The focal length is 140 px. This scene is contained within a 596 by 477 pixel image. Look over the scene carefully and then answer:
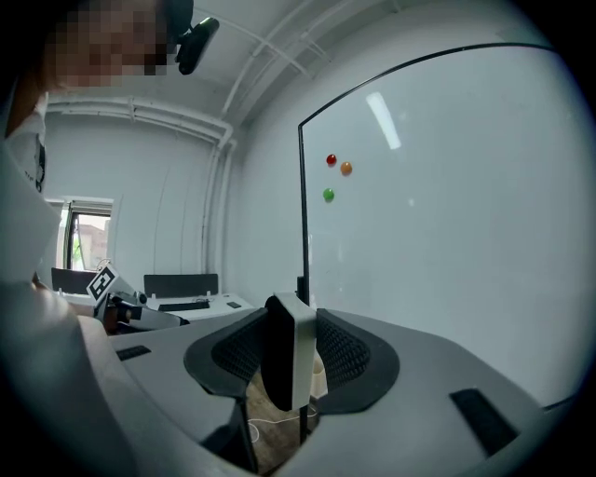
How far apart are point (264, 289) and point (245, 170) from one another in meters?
1.59

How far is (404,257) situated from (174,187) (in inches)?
79.75

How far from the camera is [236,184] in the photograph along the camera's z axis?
1.78 metres

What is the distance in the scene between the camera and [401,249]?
0.740 ft

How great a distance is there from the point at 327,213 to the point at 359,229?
101mm

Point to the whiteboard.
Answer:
(446, 234)

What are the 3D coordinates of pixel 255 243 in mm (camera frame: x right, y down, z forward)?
(-405, 34, 1373)

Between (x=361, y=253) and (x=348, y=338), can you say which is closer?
(x=348, y=338)

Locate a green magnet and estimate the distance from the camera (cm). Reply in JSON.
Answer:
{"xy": [329, 195], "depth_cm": 35.1}

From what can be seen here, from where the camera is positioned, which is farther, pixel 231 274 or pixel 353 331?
pixel 231 274

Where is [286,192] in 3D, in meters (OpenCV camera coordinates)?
(-0.078, -0.381, 1.083)

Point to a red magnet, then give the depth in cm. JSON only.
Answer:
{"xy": [331, 159], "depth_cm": 35.0}

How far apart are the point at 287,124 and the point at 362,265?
1522 millimetres

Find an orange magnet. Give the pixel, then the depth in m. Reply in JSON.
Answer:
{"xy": [347, 168], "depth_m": 0.313}

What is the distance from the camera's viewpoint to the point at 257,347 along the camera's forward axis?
0.08 m

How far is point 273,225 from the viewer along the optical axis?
1177 millimetres

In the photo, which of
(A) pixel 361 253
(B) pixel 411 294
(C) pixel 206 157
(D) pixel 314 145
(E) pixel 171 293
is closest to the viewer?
(B) pixel 411 294

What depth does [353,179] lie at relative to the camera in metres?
0.30

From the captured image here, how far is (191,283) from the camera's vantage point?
1257 mm

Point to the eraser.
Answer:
(295, 347)

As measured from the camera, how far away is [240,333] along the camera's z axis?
0.07 meters

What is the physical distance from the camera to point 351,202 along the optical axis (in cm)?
30.8
